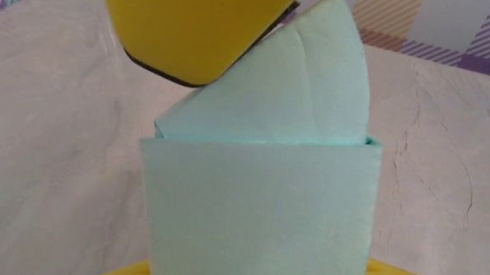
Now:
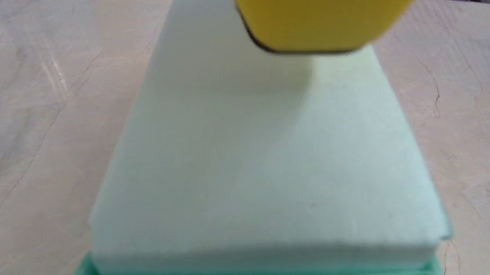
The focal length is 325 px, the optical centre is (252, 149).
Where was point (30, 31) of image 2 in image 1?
[122, 81]
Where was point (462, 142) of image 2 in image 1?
[483, 261]
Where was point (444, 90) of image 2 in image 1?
[477, 199]
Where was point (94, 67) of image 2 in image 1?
hidden
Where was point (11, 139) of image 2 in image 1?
[118, 205]
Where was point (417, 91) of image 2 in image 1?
[453, 197]
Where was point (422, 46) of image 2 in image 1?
[466, 140]
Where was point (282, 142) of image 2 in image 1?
out of view
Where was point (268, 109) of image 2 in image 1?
out of view
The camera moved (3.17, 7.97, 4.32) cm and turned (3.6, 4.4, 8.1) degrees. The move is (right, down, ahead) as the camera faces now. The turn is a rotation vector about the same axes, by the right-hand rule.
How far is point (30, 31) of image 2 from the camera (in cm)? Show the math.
Match in image 1: (122, 81)
Lens distortion: small
Corrected for the turn = (122, 81) rotated by (-3.6, -4.4, -8.1) degrees = (86, 121)
Disparity in y = 121 - 31 = 90 px
Pixels from centre = 121 - 149 = -28 px
Depth = (focal length * move down - pixels from centre * move ahead) / disparity = (325 * 7.97 - (-28) * 4.32) / 90 = (2590.25 - (-120.96)) / 90 = 2711.21 / 90 = 30.1 cm
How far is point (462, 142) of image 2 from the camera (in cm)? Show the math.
Match in image 1: (483, 261)
Lens distortion: small
Corrected for the turn = (483, 261) rotated by (-3.6, -4.4, -8.1) degrees = (466, 247)
Disparity in y = 247 - 142 = 105 px
Pixels from centre = 247 - 149 = 98 px
Depth = (focal length * move down - pixels from centre * move ahead) / disparity = (325 * 7.97 - 98 * 4.32) / 105 = (2590.25 - 423.36) / 105 = 2166.89 / 105 = 20.6 cm
